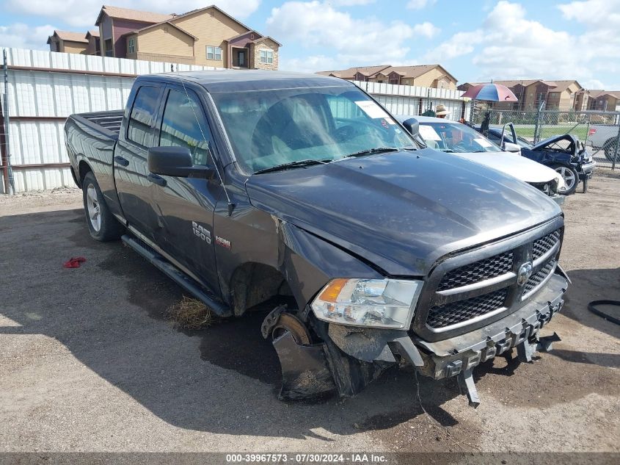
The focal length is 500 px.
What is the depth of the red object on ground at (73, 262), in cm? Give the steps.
Edges: (64, 263), (85, 261)
Physical size ≈ 25.1 cm
Size in pixels = sqrt((85 - 64)^2 + (263 - 261)^2) = 21 px
Depth = focal length * physical size / size in pixels = 500 * 25.1 / 21 = 597.6 cm
